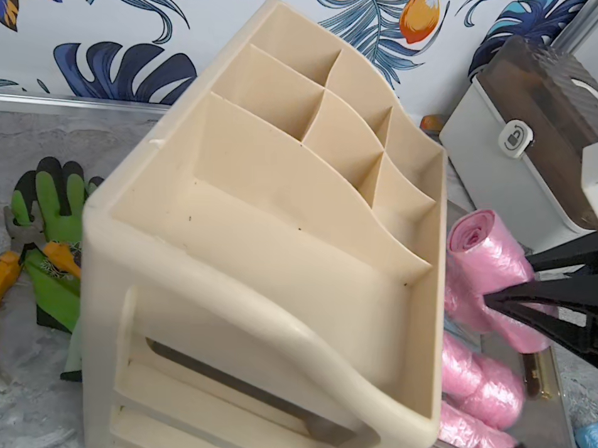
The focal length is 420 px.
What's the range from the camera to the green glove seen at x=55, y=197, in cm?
44.1

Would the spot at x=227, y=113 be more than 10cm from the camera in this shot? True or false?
True

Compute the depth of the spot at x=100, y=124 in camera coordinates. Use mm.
543

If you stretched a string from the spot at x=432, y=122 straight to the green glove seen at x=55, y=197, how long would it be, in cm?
69.8

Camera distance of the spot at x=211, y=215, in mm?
223

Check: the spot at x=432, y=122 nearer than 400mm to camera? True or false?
False

